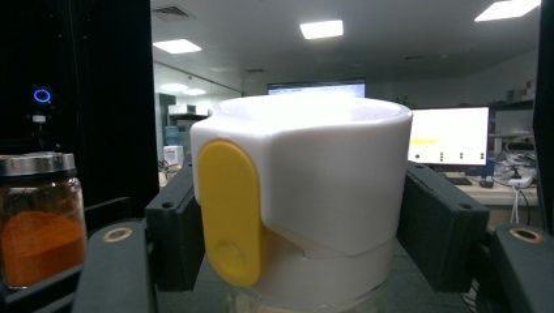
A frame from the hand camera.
Report the point-to-point distance between the white lid at (307, 176) and the orange jar at (39, 221). (in m)
Answer:
Around 0.25 m.
I'd like the distance from the camera to the spot at (527, 118). (in m)
Answer:
Around 4.30 m.
Please determine how far apart the spot at (430, 97) and the spot at (62, 56) are. (in m)
Answer:
Around 6.16 m.
From the camera's point of view, is the orange jar at (39, 221) or the spot at (131, 16) farther away?
Answer:
The spot at (131, 16).
quick q: the spot at (243, 274) farther from cam than the spot at (430, 97)? (yes/no)
Answer:
No.
Checking: how far is the spot at (243, 274) from the spot at (527, 118)? (in m)
Answer:
Around 5.74 m.
